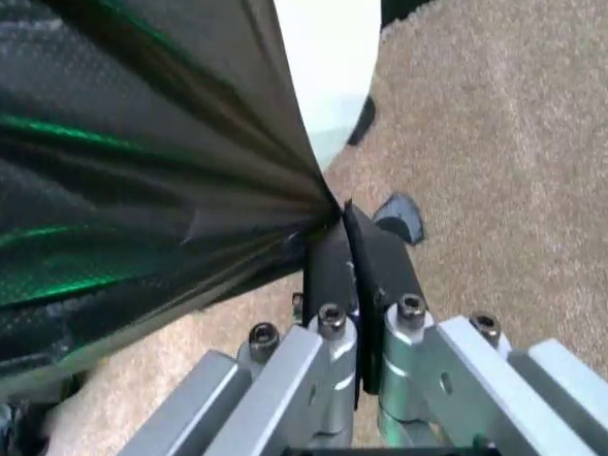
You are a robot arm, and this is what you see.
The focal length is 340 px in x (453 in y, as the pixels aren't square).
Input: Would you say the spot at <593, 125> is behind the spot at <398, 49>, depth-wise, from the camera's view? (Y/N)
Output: N
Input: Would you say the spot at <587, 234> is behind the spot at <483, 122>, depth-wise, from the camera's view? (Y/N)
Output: N
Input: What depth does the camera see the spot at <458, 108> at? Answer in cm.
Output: 41.3 centimetres
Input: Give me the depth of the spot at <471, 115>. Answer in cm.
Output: 40.3 centimetres
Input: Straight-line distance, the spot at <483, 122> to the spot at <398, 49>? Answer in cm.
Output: 15.8 centimetres
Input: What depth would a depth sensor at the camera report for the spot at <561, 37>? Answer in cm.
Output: 37.1 centimetres
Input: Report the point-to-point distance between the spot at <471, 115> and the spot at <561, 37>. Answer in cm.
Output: 11.3 centimetres
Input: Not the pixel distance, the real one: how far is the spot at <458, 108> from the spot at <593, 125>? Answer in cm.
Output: 13.5 centimetres
